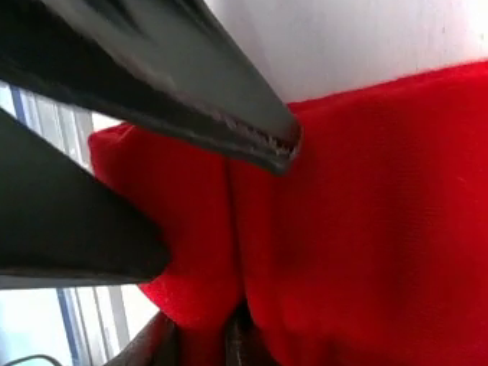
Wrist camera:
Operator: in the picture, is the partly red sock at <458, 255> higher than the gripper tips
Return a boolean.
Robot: True
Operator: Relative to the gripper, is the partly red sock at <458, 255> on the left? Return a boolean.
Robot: False
